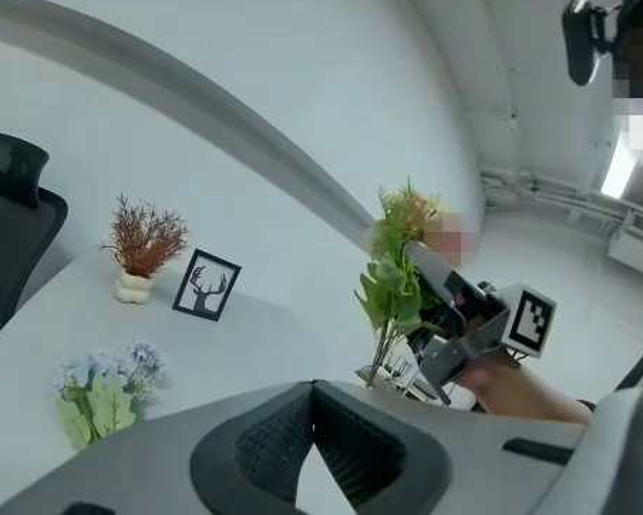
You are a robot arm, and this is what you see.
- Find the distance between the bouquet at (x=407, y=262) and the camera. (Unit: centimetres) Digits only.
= 21.5
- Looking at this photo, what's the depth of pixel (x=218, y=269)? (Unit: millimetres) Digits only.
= 610
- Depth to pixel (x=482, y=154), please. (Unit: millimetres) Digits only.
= 1999
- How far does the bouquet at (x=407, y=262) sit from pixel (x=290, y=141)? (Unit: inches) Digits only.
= 32.1
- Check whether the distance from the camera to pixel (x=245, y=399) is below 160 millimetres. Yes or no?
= Yes
